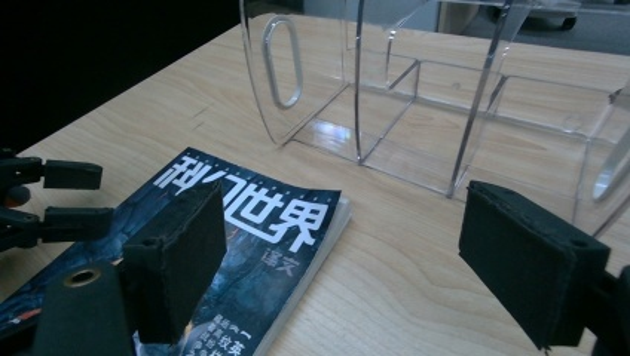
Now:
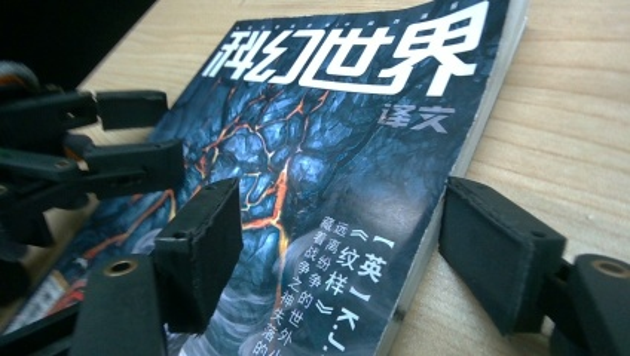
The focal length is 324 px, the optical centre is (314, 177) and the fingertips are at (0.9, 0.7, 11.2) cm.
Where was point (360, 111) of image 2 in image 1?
[253, 249]
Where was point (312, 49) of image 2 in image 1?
[235, 193]
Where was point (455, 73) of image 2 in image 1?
[305, 241]
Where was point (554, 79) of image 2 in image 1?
[353, 255]
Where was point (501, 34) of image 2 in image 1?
[327, 227]
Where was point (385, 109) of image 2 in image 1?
[267, 251]
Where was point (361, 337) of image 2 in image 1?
out of view
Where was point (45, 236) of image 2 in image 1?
out of view
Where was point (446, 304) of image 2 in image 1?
out of view
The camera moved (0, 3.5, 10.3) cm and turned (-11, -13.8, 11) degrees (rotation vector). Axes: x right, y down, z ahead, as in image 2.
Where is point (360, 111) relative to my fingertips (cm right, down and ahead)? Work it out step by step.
In image 1: (253, 249)
Lens distortion: small
Corrected for the turn = (253, 249) rotated by (11, 13.8, -11) degrees = (340, 188)
Shift in y = 188 - 111 = 77 px
Pixels from centre = 188 - 177 = 11 px
Depth = (focal length * move down - pixels from centre * move ahead) / shift = (324 * 3.5 - 11 * 10.3) / 77 = (1134 - 113.3) / 77 = 1020.7 / 77 = 13.3 cm
Right of the camera = (x - centre x) * depth / focal length = (360 - 314) * 13.3 / 324 = 1.9 cm
Down from the camera = (y - centre y) * depth / focal length = (111 - 177) * 13.3 / 324 = -2.7 cm
From the fingertips = (right, down, depth) - fingertips = (1.9, -2.7, 13.3) - (0.9, 0.7, 11.2) = (1.0, -3.4, 2.1) cm
Between the fingers? no
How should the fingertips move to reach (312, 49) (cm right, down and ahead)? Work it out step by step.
In image 1: (235, 193)
Lens distortion: small
Corrected for the turn = (235, 193) rotated by (11, 13.8, -11) degrees = (313, 138)
Shift in y = 138 - 49 = 89 px
Pixels from centre = 138 - 177 = -39 px
Depth = (focal length * move down - pixels from centre * move ahead) / shift = (324 * 3.5 - (-39) * 10.3) / 89 = (1134 - (-401.7)) / 89 = 1535.7 / 89 = 17.3 cm
Right of the camera = (x - centre x) * depth / focal length = (312 - 314) * 17.3 / 324 = -0.1 cm
Down from the camera = (y - centre y) * depth / focal length = (49 - 177) * 17.3 / 324 = -6.8 cm
From the fingertips = (right, down, depth) - fingertips = (-0.1, -6.8, 17.3) - (0.9, 0.7, 11.2) = (-1.0, -7.5, 6.1) cm
Between the fingers? no
